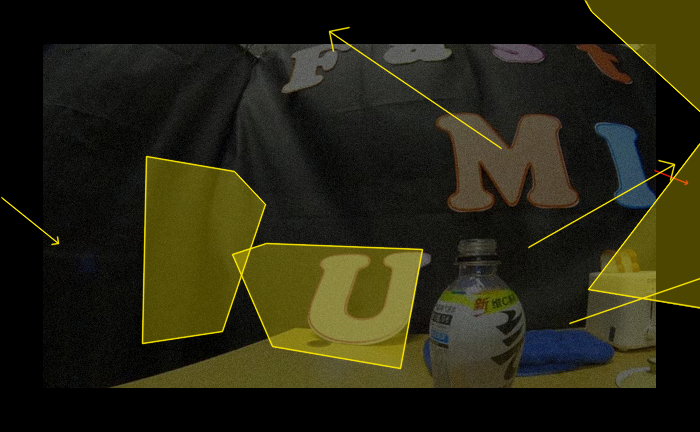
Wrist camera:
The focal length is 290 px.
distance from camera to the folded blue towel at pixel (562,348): 29.2cm
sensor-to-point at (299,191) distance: 75.5cm
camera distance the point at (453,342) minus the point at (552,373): -12.4cm
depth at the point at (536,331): 38.5cm
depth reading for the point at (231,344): 66.4cm
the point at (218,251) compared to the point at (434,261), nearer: the point at (434,261)
